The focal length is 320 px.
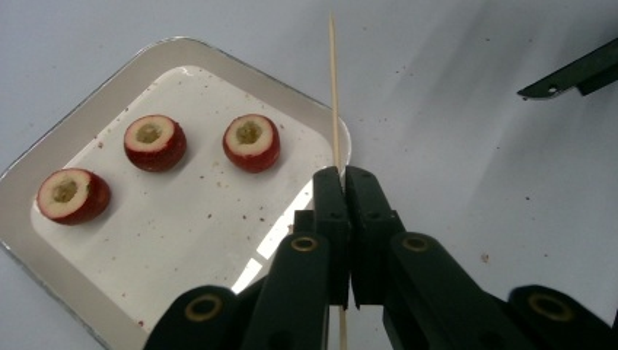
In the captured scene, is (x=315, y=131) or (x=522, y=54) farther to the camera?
(x=522, y=54)

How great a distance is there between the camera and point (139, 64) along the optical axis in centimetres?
19.7

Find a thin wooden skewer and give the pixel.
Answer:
[335,94]

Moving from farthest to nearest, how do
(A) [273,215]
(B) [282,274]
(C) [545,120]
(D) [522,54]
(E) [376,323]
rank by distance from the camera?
1. (D) [522,54]
2. (C) [545,120]
3. (A) [273,215]
4. (E) [376,323]
5. (B) [282,274]

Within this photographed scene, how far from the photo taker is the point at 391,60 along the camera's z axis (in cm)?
21.1

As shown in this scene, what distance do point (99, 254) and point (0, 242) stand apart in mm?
42

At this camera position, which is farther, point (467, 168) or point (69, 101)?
point (69, 101)

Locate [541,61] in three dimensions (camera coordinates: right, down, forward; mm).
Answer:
(152, -74, 205)

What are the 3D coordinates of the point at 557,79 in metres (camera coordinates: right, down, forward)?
(0.098, -0.038, 0.124)

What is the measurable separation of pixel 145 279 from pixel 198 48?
0.140m

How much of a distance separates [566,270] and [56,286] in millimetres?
241

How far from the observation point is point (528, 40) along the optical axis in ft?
0.700

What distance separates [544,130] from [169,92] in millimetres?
230

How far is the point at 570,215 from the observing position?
163 mm

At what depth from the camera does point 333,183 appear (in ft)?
0.307

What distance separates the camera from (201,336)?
5.0 cm

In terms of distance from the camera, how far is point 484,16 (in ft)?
0.735

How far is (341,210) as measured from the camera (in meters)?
0.080
